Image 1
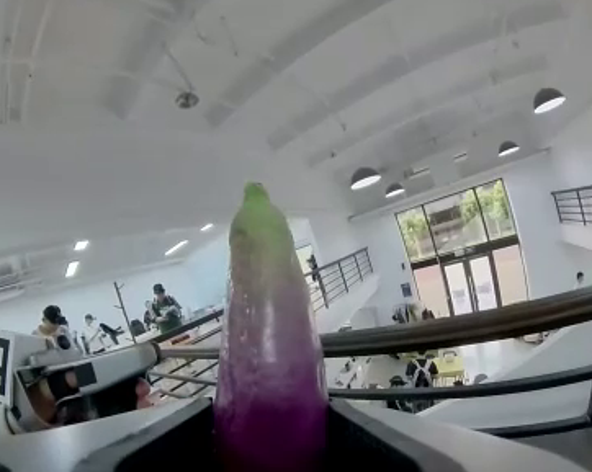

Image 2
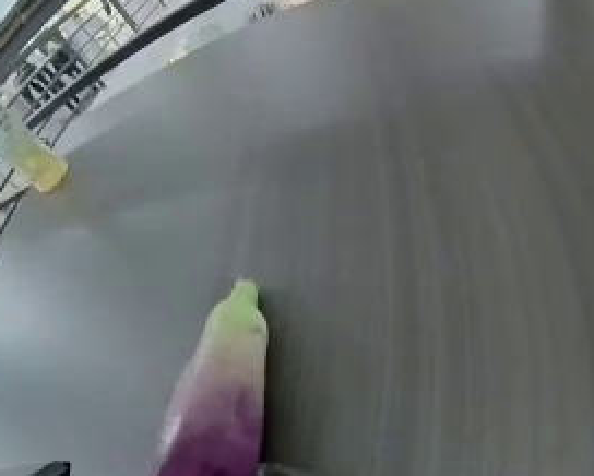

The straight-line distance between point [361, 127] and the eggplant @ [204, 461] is 0.8 feet.
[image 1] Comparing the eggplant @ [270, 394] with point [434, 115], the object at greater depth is point [434, 115].
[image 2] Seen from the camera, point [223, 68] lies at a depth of 1.3 feet.
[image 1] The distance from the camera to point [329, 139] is 15.2 feet.
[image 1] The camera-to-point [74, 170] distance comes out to 5.9 feet.
